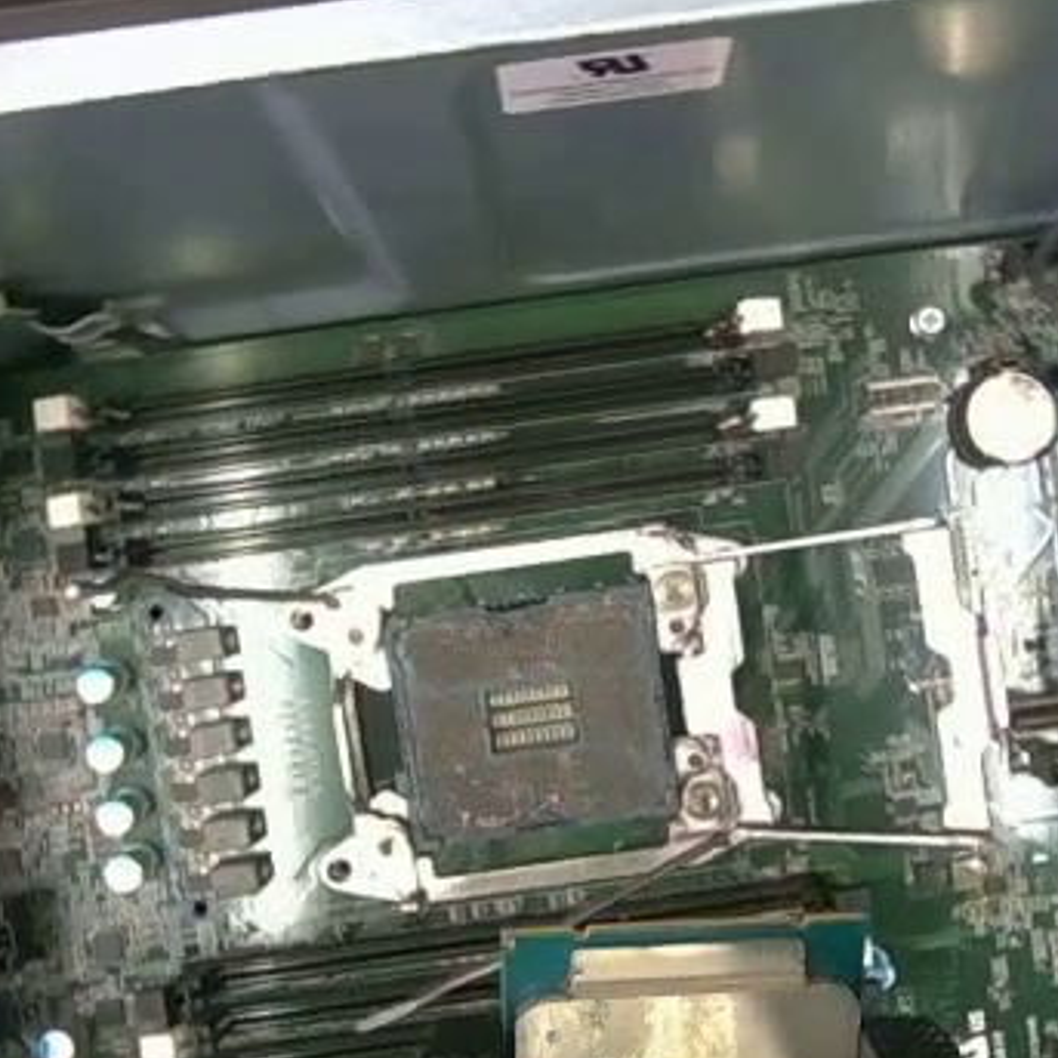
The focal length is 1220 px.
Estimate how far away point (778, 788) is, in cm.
27.6
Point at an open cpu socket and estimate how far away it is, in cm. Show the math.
Location: (529, 720)
Edges: (344, 744), (732, 688)
Span in the image = √((732 − 344)² + (744 − 688)²) = 392 px
Physical span ≈ 8.7 cm
Depth = focal length × physical span / span in the image = 1220 × 8.7 / 392 = 27.1 cm
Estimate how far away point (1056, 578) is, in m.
0.277
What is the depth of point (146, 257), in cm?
21.6
